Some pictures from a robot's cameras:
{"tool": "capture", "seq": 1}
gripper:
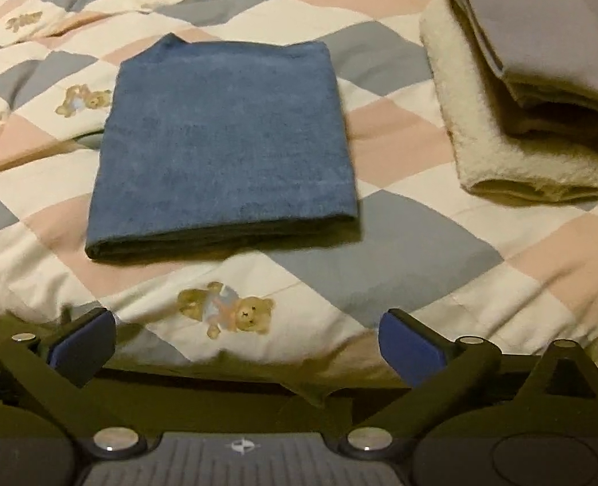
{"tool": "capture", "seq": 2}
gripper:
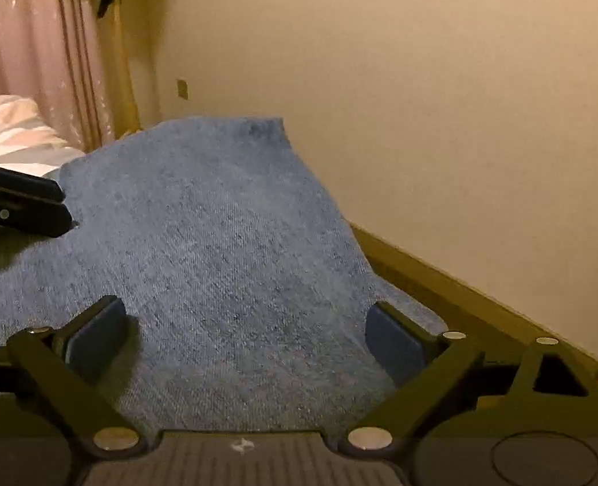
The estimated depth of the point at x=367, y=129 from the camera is 121.6 centimeters.
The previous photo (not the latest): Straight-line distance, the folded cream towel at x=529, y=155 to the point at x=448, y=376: 35.0 centimeters.
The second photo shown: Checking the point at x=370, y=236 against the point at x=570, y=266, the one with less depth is the point at x=570, y=266.
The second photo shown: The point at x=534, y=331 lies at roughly 102.5 centimeters from the camera.
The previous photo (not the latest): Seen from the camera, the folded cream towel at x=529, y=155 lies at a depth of 35.5 centimeters.
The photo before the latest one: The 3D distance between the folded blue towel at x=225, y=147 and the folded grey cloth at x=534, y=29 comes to 31.5 centimeters.
